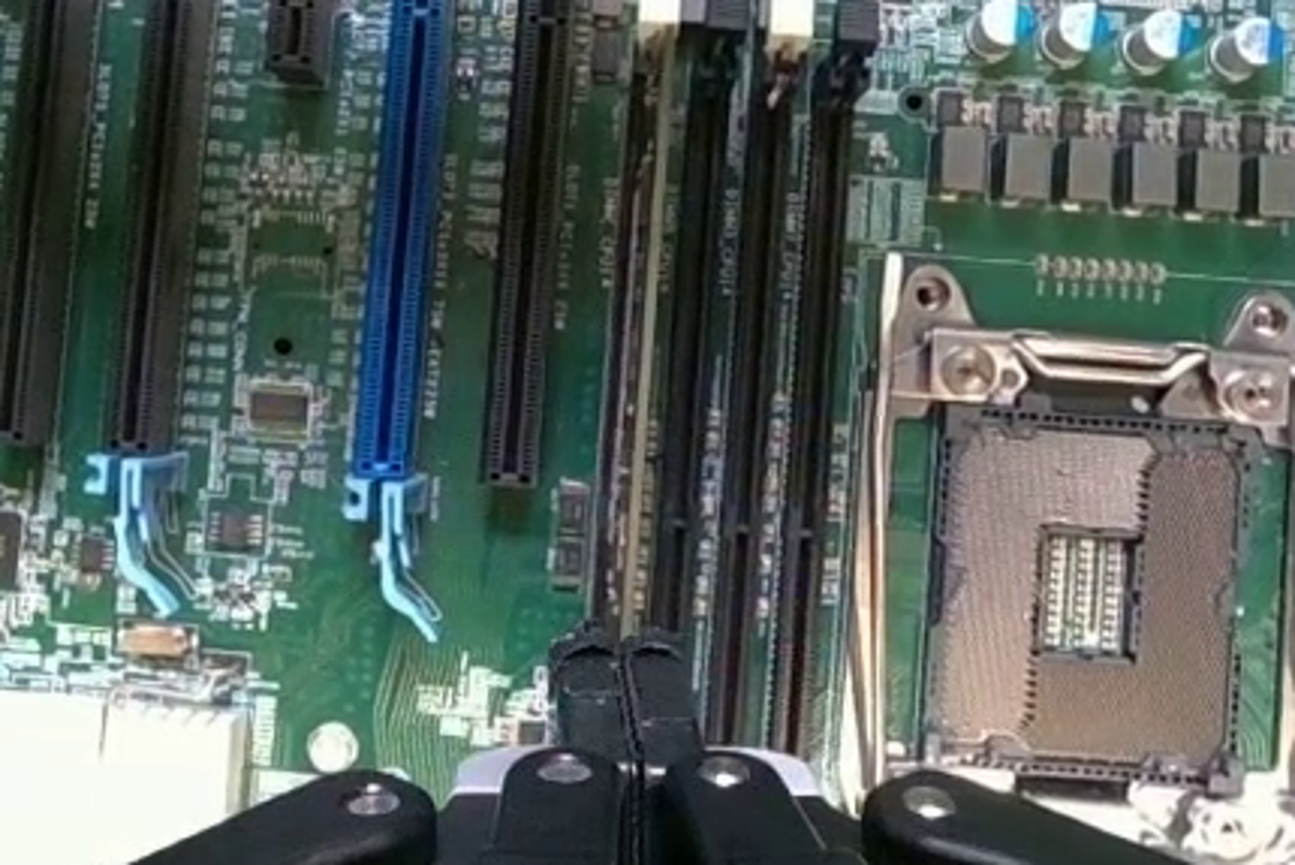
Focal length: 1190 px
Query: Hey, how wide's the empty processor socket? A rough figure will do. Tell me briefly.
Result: The width of the empty processor socket is 5 centimetres.
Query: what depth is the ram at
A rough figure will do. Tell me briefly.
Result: In camera coordinates, the ram has a depth of 20 centimetres.
